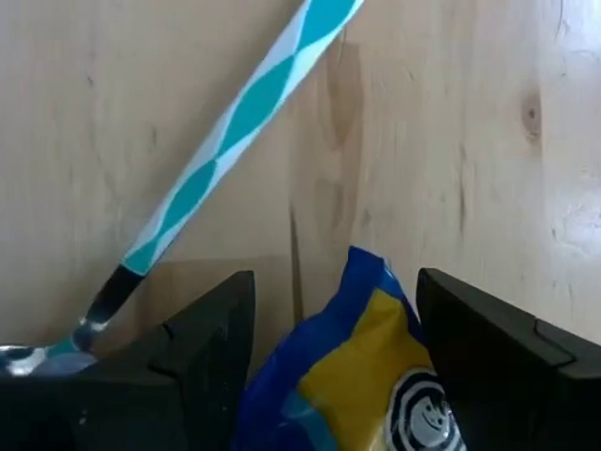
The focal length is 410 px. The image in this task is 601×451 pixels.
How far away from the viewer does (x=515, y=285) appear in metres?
0.137

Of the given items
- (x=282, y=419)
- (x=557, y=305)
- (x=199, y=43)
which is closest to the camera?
(x=282, y=419)

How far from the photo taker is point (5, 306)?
10.8 centimetres

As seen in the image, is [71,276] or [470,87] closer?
[71,276]

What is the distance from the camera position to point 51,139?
0.109 metres

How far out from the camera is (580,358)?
6.0 cm

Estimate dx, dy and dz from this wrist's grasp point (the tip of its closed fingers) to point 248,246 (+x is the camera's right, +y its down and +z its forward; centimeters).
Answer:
(-2.7, -1.2, 1.1)

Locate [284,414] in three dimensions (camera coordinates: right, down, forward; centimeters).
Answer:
(-0.4, 4.3, 9.2)

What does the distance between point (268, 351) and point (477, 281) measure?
0.072 metres

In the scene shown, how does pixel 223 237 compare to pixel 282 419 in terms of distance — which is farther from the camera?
pixel 223 237

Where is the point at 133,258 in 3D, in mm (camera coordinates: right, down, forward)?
(-41, 8, 101)

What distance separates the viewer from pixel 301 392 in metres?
0.093

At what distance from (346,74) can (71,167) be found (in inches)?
3.26

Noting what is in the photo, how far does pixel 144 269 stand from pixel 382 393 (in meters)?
0.063

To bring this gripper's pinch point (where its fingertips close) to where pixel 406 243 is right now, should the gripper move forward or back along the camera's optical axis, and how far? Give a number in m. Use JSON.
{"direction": "forward", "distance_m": 0.020}

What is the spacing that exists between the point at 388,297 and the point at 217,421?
4.6cm

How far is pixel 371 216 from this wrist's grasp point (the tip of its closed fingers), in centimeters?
2.9

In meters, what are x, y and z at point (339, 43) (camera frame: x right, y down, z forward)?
(0.012, -0.056, 0.124)

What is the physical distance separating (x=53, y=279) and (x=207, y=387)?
0.214ft

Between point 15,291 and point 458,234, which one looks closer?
point 15,291

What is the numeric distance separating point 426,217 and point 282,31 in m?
0.072

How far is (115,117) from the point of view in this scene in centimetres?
11.2

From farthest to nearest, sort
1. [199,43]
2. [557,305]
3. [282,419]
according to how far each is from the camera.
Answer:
[557,305]
[199,43]
[282,419]

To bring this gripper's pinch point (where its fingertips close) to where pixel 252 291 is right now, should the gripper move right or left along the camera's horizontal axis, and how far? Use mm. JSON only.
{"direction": "left", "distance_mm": 24}

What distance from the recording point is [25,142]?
108 mm

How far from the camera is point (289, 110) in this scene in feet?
0.397

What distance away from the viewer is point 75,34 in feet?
0.360
